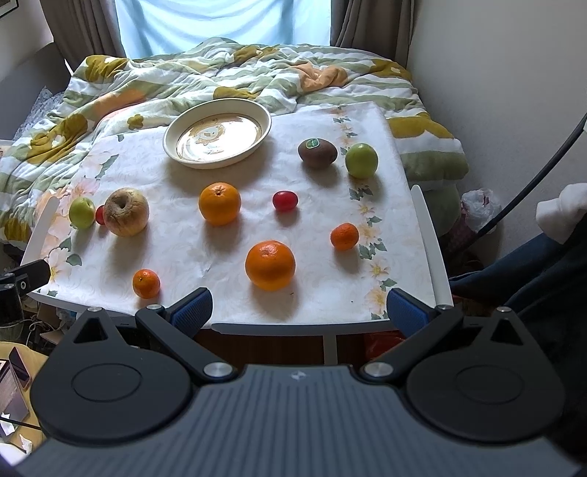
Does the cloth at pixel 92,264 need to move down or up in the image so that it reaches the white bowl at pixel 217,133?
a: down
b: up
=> b
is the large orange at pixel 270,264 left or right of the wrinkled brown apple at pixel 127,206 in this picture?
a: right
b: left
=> a
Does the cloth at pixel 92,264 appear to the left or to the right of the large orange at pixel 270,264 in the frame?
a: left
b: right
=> a
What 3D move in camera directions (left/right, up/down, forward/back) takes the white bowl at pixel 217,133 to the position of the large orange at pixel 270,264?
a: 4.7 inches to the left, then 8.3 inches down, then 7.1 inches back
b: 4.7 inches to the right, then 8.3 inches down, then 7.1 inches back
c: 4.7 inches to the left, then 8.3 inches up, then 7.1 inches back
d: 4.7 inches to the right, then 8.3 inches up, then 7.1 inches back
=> b
